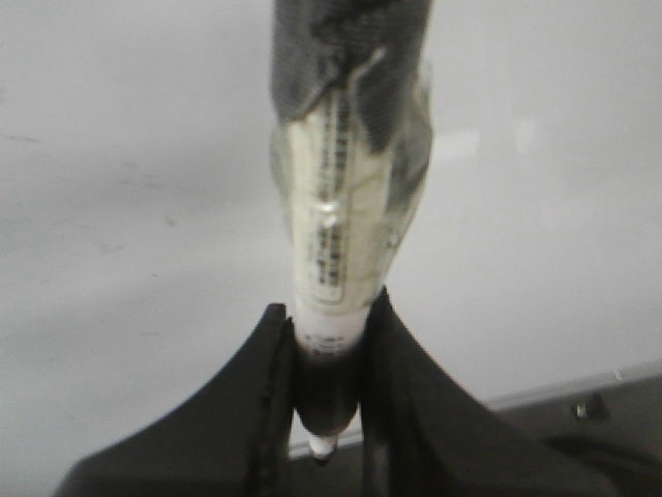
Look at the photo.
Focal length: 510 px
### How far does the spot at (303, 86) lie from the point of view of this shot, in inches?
2.8 in

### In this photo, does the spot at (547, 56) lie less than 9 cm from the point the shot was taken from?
nope

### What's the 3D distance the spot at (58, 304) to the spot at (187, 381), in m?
0.082 m

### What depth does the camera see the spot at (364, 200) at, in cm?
8.1 cm

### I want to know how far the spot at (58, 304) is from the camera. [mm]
205 mm

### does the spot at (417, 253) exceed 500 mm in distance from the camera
nope

